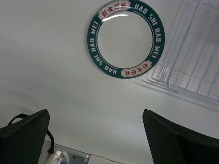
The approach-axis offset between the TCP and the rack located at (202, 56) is 23.7 cm.
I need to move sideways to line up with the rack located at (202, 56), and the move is 25.7 cm to the right.
